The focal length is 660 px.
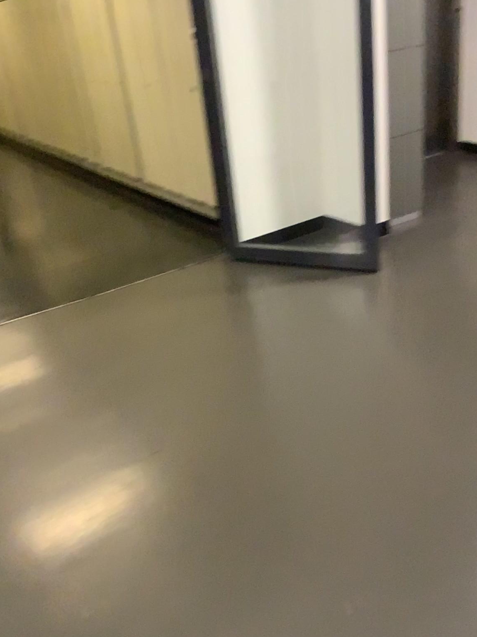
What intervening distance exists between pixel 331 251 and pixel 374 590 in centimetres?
257

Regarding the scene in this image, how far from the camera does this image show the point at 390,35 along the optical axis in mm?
3292

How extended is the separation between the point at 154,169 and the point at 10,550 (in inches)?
134

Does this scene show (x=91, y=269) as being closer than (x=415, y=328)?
No

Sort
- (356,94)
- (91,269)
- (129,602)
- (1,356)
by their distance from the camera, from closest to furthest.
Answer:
(129,602), (1,356), (356,94), (91,269)

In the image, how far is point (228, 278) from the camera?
3.85 meters

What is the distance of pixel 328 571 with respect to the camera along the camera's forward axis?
1822 millimetres

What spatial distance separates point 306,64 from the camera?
395 cm

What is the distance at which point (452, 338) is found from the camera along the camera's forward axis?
2.88 meters

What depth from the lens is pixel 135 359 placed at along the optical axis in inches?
122

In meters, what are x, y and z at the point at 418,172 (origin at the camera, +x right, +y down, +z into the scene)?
(1.15, -0.93, 4.19)

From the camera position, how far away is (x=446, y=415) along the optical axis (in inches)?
94.2

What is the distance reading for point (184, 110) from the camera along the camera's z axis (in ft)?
14.2

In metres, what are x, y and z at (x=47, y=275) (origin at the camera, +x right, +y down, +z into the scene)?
(-1.22, -0.27, 4.24)

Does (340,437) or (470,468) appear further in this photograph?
(340,437)

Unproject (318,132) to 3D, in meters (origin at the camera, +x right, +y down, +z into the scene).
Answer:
(0.50, -1.15, 4.07)

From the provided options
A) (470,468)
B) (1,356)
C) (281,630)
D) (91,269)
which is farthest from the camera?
(91,269)

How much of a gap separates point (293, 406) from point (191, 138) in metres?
2.41

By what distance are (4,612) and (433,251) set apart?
2.95 meters

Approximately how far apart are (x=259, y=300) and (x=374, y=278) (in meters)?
0.65

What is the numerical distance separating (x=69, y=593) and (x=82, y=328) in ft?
5.88

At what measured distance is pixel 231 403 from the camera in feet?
8.74

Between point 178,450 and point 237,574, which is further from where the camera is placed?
point 178,450
